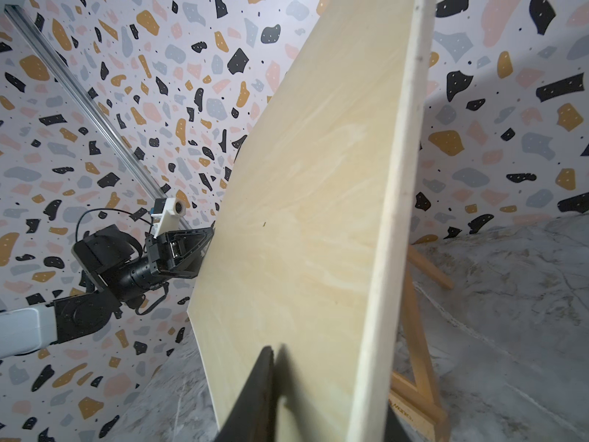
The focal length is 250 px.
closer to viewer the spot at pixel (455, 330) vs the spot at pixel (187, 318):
the spot at pixel (455, 330)
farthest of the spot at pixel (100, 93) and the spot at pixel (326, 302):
the spot at pixel (100, 93)
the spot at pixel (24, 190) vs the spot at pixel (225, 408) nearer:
the spot at pixel (225, 408)
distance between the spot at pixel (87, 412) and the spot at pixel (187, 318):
31 cm
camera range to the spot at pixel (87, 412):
68 cm
